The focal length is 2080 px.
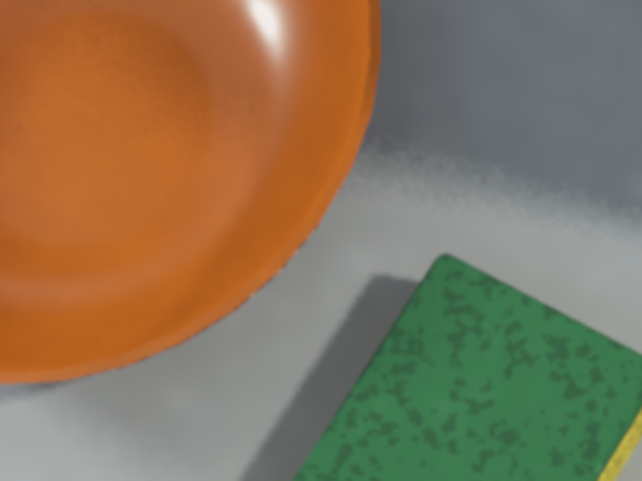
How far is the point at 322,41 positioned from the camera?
22.71 inches

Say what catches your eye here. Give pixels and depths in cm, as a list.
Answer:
- bowl (58,80): 60.5 cm

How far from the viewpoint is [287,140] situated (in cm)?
57.7

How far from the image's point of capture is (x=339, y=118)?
56.0 cm

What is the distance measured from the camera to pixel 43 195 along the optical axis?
0.592 meters
